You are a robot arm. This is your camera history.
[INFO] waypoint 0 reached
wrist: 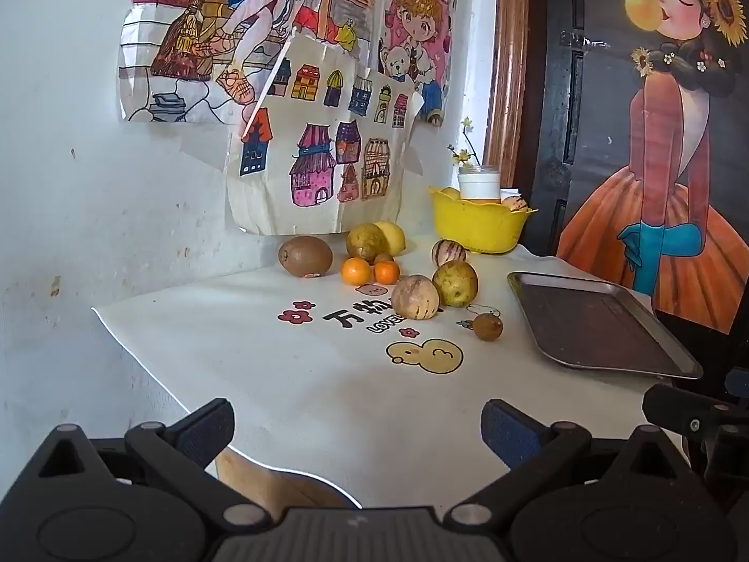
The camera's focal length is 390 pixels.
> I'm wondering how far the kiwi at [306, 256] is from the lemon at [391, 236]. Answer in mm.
182
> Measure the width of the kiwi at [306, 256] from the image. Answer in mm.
65
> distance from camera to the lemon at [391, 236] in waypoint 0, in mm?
575
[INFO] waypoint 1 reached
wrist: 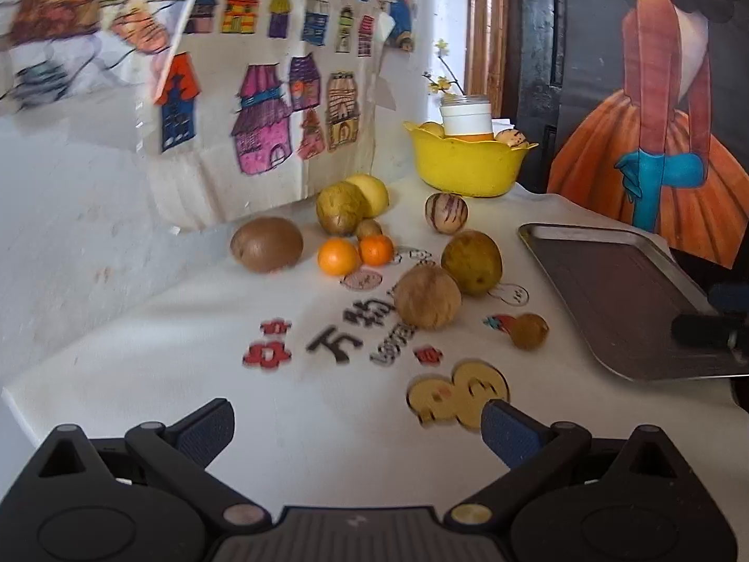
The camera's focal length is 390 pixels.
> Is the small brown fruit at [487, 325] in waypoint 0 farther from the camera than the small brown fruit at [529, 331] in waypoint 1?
yes
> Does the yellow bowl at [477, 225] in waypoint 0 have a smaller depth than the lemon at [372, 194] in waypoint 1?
no
